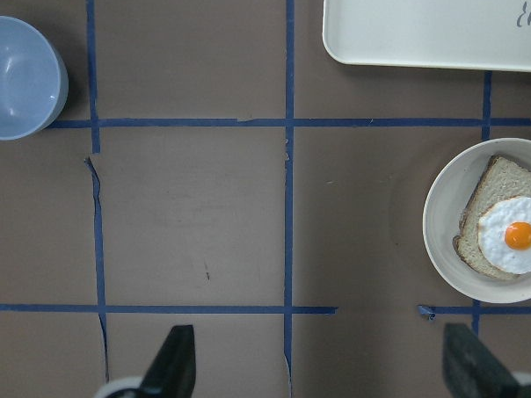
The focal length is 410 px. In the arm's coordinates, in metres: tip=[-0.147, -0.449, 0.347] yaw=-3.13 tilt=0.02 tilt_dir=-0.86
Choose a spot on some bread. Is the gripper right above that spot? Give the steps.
Bread: pixel (505, 180)
Where the gripper would land: (297, 209)
Error right in the picture ≈ 0.247 m
Error up in the picture ≈ 0.036 m
Picture right, in the arm's axes = (cos(yaw), sin(yaw)) = (cos(-3.13), sin(-3.13)) = (-1.000, -0.012)
Picture up, in the arm's axes = (-sin(yaw), cos(yaw)) = (0.012, -1.000)
Move = error right × picture right + error up × picture up = 0.247 × (-1.000, -0.012) + 0.036 × (0.012, -1.000) = (-0.247, -0.039) m
Target = tip + move = (-0.147, -0.449) + (-0.247, -0.039) = (-0.394, -0.488) m
Length of the move = √((-0.247)² + (-0.039)²) = 0.250 m
Lined up (within 0.02 m)? 0.250 ≥ 0.02, so no
